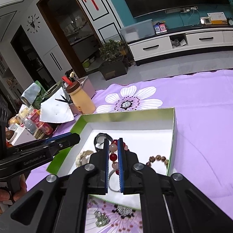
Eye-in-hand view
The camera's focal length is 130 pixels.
Estimate how far from the lens the surface at 201,116 is. (in m)

0.28 metres.

depth of the box at 173,132
(in m)

0.21 metres.

camera to the surface at 75,48 distance pls
(in m)

2.77 metres.

